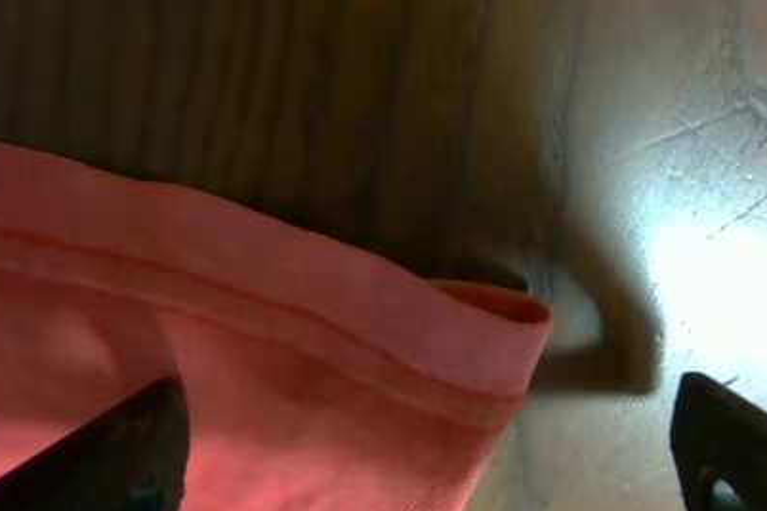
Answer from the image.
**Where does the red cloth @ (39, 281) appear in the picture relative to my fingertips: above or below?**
above

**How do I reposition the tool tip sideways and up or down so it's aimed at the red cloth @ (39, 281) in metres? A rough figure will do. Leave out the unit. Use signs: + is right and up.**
-0.06, 0.02

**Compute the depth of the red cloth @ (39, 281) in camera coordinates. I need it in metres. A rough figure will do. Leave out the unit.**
0.09

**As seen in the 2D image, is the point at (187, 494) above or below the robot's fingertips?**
below

